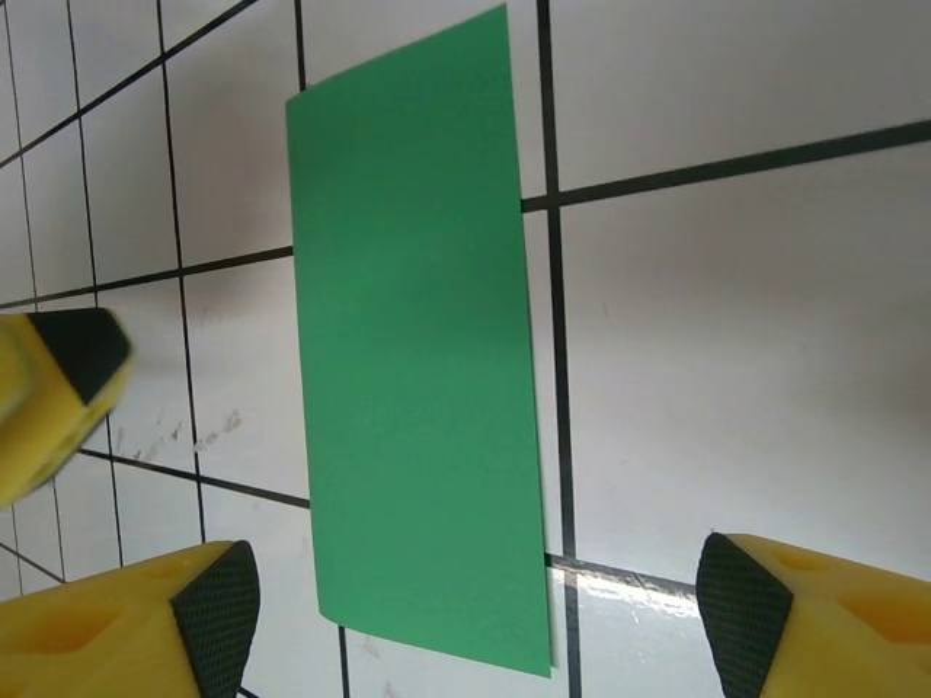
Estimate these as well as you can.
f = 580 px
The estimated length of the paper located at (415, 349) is twenty centimetres.
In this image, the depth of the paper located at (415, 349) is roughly nineteen centimetres.
